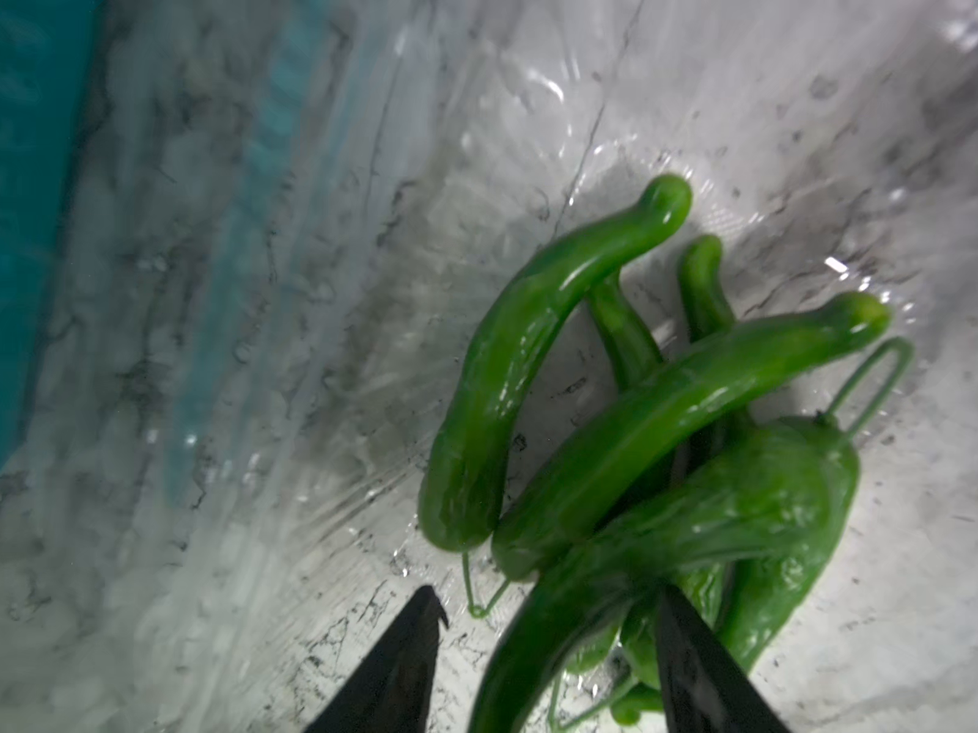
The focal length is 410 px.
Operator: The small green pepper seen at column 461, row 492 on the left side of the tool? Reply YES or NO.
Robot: YES
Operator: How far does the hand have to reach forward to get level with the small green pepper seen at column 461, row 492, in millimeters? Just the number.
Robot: 11
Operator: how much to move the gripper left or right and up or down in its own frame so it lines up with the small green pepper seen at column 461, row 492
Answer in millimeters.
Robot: 17 to the left, 21 up
